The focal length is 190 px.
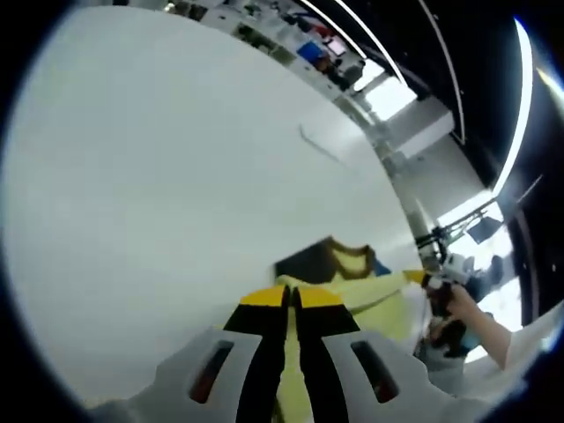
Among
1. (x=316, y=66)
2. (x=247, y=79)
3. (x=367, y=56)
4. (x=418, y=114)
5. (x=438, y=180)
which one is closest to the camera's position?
(x=247, y=79)

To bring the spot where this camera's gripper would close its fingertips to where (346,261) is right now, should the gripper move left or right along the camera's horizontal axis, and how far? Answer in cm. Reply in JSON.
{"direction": "right", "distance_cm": 9.1}

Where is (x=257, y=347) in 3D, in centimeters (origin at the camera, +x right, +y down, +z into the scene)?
(-1.2, 5.2, 5.4)

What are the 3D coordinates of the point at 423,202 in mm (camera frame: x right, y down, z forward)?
(3423, -121, 3884)

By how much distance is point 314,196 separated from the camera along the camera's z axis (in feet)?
0.998

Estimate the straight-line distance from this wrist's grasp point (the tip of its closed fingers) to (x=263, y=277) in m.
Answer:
0.056

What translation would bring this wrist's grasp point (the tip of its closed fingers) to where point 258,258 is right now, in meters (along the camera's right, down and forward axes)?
(-0.028, 0.001, 0.056)

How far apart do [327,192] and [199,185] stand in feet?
0.767

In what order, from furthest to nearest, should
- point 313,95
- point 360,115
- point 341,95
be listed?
point 360,115, point 341,95, point 313,95

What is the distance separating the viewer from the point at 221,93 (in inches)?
10.71

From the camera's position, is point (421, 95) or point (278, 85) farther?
point (421, 95)

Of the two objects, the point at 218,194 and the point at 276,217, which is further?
the point at 276,217

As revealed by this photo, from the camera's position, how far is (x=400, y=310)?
0.326 m

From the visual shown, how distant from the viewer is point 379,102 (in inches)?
193.38

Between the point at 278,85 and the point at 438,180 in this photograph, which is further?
the point at 438,180

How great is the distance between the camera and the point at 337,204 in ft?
1.139

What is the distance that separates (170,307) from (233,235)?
91 millimetres

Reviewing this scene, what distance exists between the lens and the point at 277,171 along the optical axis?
269mm

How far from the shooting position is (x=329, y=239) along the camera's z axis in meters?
0.266

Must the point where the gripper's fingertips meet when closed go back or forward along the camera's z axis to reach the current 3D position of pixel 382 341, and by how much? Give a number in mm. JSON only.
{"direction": "back", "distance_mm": 73}

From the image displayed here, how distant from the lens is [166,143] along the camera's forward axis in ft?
0.534

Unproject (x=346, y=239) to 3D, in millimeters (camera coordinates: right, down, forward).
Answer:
(100, 56, 311)

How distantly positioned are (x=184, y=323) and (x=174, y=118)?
0.223m

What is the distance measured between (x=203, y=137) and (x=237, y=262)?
0.153 metres

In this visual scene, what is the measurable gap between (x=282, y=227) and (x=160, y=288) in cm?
15.1

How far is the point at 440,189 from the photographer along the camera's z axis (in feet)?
11.710

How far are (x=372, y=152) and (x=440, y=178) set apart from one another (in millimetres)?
4309
